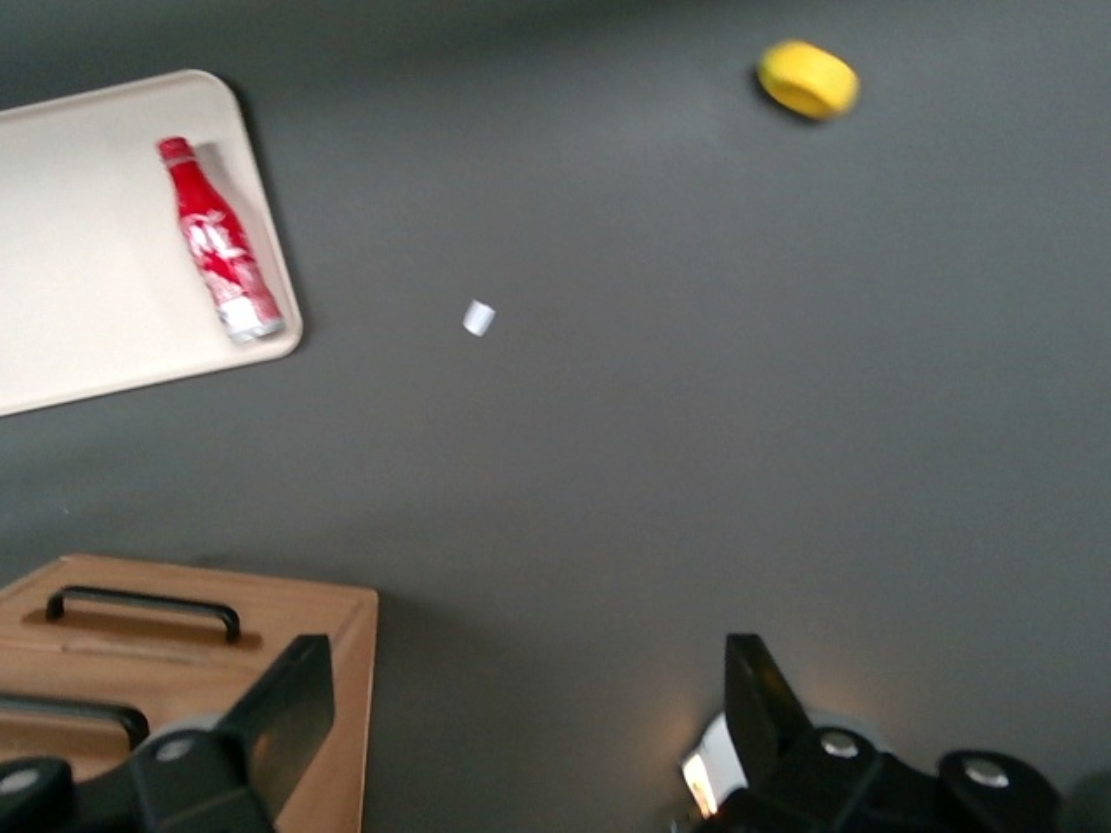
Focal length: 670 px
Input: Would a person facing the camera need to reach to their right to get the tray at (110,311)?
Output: yes
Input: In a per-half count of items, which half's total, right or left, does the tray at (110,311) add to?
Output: left
